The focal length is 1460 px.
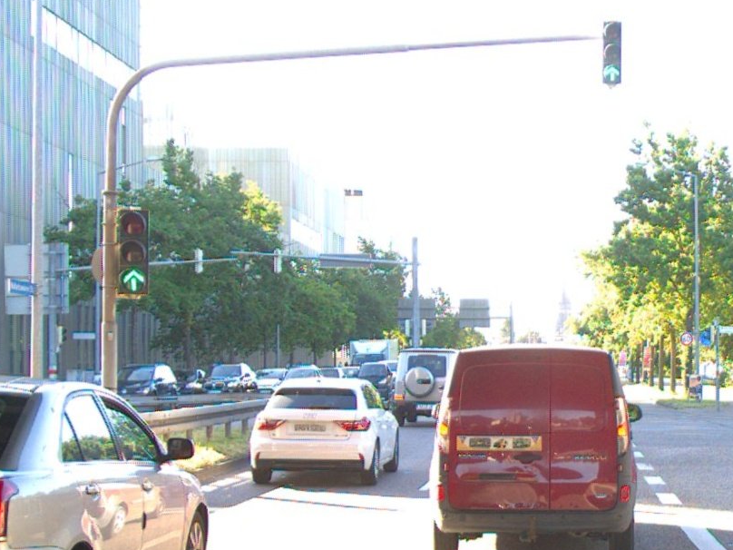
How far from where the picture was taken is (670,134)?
67.8 m

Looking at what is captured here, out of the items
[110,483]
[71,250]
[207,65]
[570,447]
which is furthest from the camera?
[71,250]

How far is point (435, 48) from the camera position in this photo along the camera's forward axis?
20.5 m

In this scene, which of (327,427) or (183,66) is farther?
(183,66)

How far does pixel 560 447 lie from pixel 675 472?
38.0 ft

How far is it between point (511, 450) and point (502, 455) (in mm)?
92

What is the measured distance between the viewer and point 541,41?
20.3 meters

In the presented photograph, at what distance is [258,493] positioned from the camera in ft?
62.3

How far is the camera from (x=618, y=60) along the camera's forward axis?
19.9m

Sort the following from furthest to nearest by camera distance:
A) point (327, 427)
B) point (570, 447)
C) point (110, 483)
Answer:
point (327, 427) → point (570, 447) → point (110, 483)

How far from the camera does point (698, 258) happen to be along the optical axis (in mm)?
66592

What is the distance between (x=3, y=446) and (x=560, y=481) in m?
5.62

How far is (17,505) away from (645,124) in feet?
210

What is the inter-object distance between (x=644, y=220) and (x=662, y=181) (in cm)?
188

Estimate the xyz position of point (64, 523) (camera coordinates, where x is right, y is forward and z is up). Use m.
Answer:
(-1.44, 7.31, -1.15)

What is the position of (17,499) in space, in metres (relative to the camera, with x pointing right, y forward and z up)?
(-1.55, 6.82, -0.97)

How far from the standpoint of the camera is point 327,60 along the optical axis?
806 inches

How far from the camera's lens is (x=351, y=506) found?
17.2 m

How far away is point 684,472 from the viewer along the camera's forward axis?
22655 mm

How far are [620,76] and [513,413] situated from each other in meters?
9.28

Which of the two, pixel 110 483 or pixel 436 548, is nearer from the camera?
pixel 110 483

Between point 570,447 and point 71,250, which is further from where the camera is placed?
point 71,250

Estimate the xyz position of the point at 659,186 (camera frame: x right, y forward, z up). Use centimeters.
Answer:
(1333, 6621, 391)
